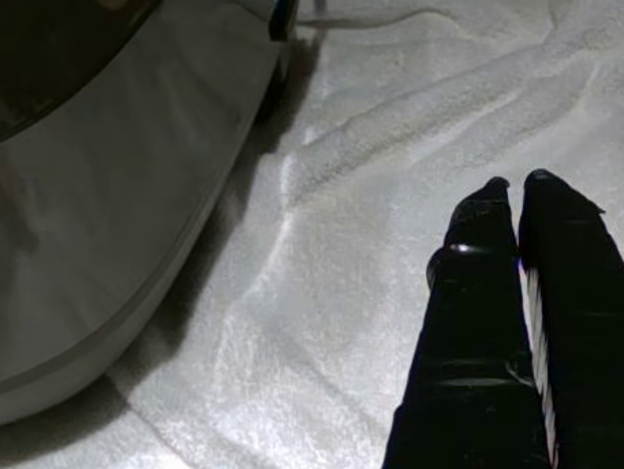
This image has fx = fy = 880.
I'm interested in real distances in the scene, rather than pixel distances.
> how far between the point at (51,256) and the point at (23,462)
114 mm.
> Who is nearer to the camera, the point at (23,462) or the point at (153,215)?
The point at (153,215).
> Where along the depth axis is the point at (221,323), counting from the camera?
393 mm.
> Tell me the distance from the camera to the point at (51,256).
288 mm.
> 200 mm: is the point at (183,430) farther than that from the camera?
Yes.
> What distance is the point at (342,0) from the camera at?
557 mm.
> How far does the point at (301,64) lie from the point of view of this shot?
520 mm.
